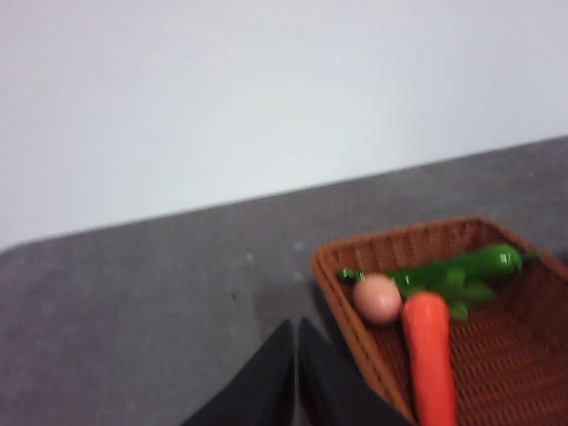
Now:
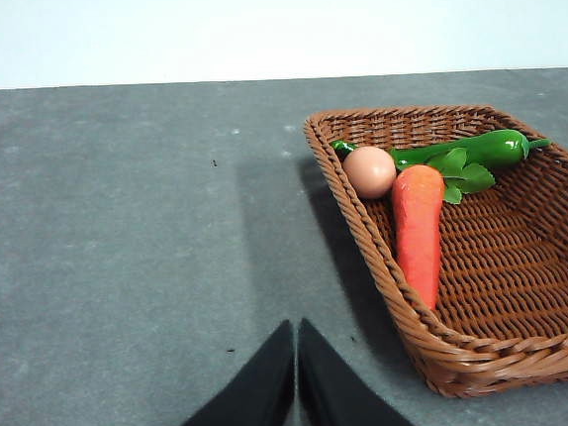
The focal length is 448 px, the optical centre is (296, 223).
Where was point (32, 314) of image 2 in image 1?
out of view
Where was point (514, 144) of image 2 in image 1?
[507, 259]
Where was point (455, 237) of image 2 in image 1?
[467, 358]
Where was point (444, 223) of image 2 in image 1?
[455, 343]
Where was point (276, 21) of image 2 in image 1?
[275, 144]
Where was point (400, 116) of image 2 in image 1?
[398, 238]
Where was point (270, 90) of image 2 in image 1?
[277, 206]
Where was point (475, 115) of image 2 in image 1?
[467, 226]
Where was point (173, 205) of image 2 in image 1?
[200, 351]
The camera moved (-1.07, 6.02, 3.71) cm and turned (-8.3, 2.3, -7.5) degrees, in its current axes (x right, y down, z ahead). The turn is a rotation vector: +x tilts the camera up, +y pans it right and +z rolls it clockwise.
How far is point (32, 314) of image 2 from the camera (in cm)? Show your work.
Same point in image 1: out of view, so can't triangulate
Depth by eye ~ 28.3 cm
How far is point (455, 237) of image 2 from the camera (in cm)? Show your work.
Same point in image 1: (467, 358)
Lens distortion: small
Without the rotation = (467, 358) rotated by (8.3, -2.3, 7.5) degrees = (427, 307)
Shift in y = 307 - 237 = 70 px
Pixels from centre = 307 - 223 = 84 px
Depth = (focal length * move down - pixels from centre * move ahead) / shift = (448 * 6.02 - 84 * 3.71) / 70 = (2696.96 - 311.64) / 70 = 2385.32 / 70 = 34.1 cm
